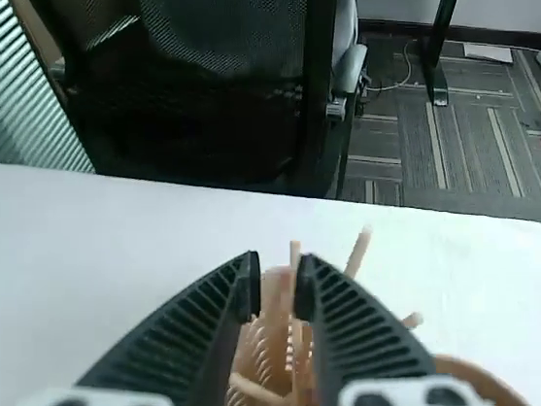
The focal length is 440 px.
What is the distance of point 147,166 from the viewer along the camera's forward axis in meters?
0.77

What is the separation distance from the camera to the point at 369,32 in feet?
6.80

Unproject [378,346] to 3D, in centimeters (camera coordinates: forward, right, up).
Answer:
(9.1, 2.2, -2.9)

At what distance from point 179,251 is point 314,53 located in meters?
0.30

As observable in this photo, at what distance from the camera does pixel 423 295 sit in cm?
38.2

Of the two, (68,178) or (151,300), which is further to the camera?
(68,178)

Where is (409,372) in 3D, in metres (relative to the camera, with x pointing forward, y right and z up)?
(0.083, 0.026, -0.032)

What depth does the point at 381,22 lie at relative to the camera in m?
2.02

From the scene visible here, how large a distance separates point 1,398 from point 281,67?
0.46 metres

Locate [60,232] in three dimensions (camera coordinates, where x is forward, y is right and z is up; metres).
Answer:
(0.445, -0.209, -0.029)

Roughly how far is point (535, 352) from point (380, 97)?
150.9 cm

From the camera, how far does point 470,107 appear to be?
5.542 feet

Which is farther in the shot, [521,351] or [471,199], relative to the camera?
[471,199]

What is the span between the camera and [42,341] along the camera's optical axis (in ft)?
1.22

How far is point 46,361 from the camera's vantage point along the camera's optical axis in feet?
1.18

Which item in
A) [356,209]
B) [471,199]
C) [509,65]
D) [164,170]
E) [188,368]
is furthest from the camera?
[509,65]

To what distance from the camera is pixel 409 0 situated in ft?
6.30

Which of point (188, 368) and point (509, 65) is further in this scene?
point (509, 65)

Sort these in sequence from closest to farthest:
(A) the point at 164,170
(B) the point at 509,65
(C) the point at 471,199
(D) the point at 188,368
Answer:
(D) the point at 188,368 → (A) the point at 164,170 → (C) the point at 471,199 → (B) the point at 509,65

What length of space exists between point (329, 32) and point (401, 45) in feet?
5.35

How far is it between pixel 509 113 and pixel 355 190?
2.386ft

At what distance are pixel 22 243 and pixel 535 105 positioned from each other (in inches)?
71.88

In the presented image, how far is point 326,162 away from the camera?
722mm
